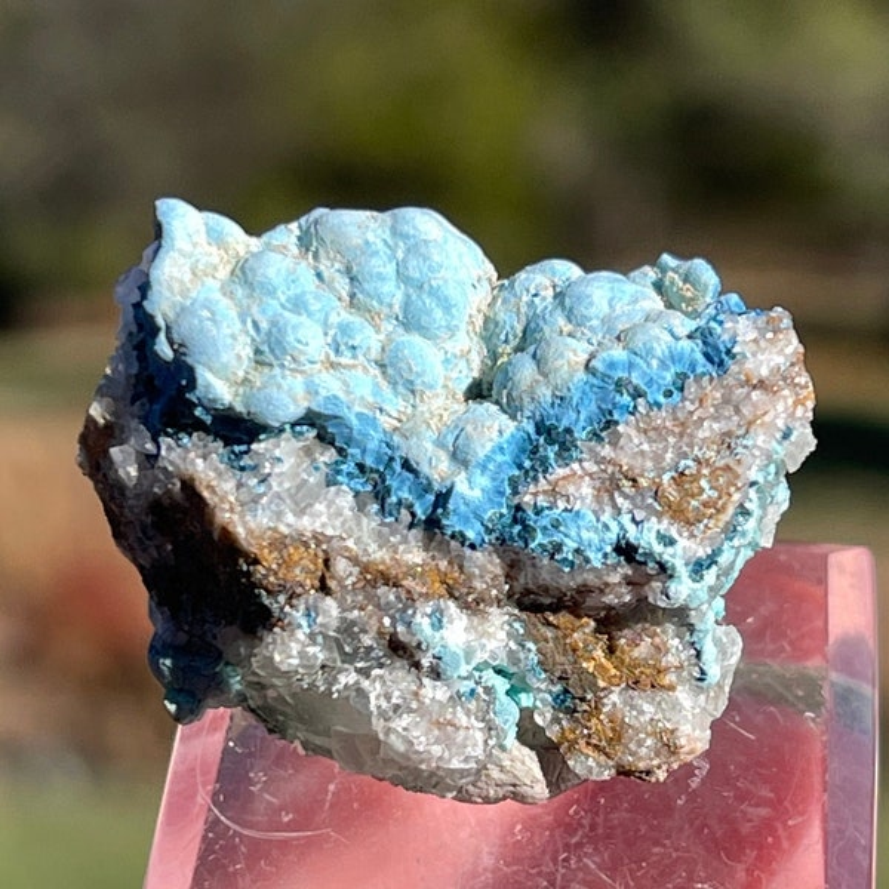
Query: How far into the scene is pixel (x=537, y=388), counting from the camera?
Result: 95 mm.
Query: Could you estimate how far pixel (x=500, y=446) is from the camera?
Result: 94 mm.
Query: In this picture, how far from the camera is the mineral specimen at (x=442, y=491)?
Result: 94 mm.
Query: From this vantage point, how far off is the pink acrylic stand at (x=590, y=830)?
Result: 113 mm.
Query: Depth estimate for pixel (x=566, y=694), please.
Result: 98 mm.
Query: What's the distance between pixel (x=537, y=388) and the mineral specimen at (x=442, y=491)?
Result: 6 mm.
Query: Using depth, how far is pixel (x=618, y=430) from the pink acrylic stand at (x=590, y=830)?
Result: 29 mm.
